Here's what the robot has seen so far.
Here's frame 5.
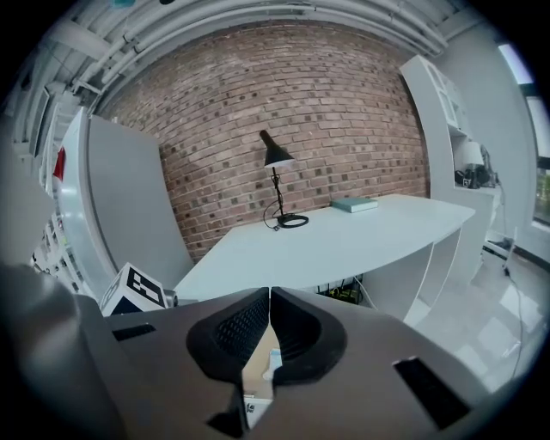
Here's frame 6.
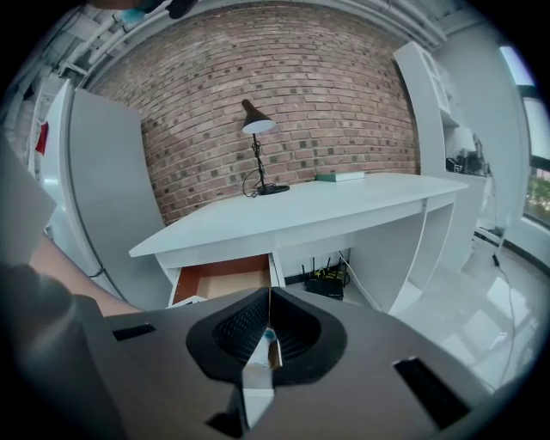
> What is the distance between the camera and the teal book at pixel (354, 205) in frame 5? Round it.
56 cm
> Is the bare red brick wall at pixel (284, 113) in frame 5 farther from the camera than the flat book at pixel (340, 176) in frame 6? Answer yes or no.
Yes
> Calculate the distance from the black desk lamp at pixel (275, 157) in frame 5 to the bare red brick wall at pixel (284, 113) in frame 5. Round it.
43 cm
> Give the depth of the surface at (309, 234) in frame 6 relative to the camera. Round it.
28 cm
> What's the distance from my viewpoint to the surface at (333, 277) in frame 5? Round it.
24 cm
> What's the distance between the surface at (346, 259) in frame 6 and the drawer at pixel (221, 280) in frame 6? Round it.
83 cm
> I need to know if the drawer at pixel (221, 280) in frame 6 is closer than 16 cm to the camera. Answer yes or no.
No
